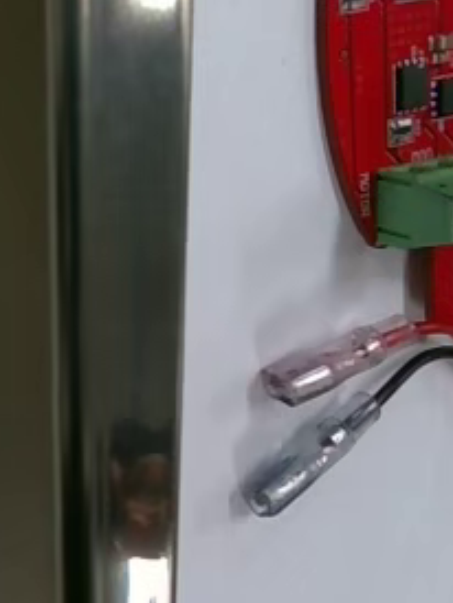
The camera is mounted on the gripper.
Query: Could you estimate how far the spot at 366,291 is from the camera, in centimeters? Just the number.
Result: 14.7
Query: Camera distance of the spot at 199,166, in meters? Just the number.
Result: 0.121
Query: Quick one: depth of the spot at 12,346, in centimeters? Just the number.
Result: 10.7
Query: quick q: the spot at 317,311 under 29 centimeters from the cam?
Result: yes
